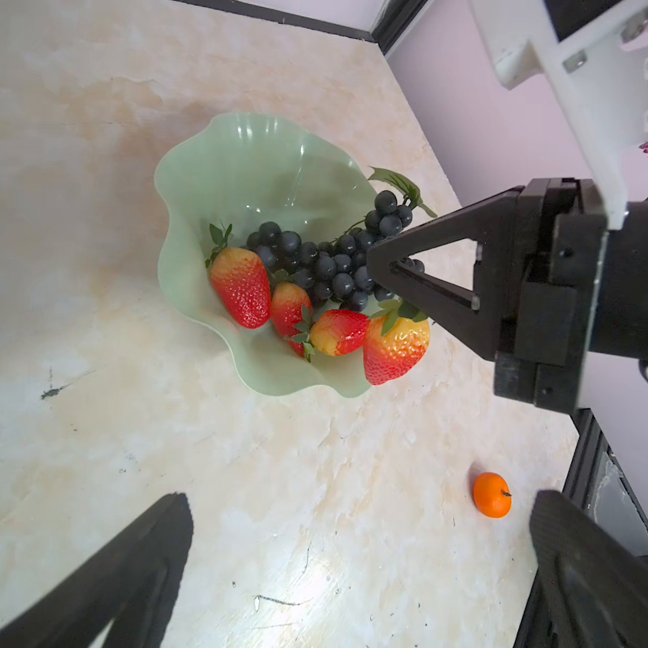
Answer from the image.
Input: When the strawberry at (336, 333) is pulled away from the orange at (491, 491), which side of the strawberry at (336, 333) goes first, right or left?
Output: Left
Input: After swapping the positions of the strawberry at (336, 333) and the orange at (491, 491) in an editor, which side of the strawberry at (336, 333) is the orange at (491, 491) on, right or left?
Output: Left
